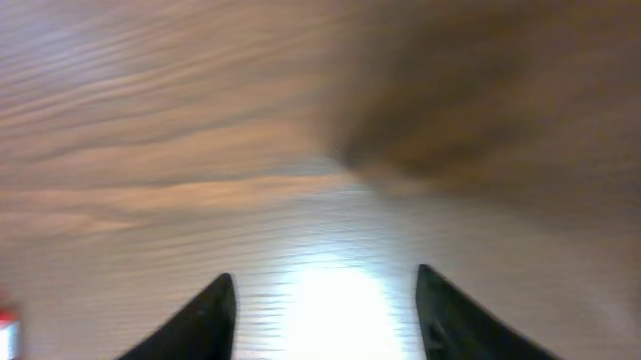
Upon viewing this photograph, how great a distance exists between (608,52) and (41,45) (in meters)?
0.292

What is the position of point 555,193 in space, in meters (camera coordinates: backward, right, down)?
(-0.132, 0.097, 0.006)

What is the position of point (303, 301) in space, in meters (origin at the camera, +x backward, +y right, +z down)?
(-0.165, -0.007, 0.063)

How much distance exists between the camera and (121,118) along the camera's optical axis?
186 mm

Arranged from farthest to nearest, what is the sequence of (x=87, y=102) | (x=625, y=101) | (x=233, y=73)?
(x=87, y=102)
(x=233, y=73)
(x=625, y=101)

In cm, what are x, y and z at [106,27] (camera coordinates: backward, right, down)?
(-18.3, -12.0, -8.6)

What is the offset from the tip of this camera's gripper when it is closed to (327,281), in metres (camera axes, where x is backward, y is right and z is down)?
(-0.066, 0.005, 0.016)

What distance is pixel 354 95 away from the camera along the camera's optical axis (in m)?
0.150

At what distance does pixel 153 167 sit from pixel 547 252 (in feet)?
0.650

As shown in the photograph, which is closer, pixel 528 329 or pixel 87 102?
pixel 528 329

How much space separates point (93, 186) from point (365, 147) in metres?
0.166

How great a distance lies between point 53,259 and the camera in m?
0.210

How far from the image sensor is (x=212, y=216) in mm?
175

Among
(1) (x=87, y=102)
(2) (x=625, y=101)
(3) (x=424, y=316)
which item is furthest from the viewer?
(1) (x=87, y=102)

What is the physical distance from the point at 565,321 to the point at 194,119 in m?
0.196

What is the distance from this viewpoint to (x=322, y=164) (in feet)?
0.515

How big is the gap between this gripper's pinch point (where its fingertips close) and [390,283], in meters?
0.069

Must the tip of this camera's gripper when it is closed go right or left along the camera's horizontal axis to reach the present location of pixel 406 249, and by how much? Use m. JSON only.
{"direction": "right", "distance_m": 0.041}

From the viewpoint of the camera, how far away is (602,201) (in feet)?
0.419

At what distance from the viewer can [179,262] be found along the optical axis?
18.4cm

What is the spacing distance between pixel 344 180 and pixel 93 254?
166 mm

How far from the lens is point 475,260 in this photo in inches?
5.59

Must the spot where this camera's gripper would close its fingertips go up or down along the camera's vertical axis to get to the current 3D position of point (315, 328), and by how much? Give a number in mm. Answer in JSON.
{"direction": "down", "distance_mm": 42}

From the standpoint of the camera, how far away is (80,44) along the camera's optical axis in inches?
7.47

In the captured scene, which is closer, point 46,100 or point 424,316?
point 424,316

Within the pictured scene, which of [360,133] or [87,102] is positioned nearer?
[360,133]

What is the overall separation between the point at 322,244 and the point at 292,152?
0.048m
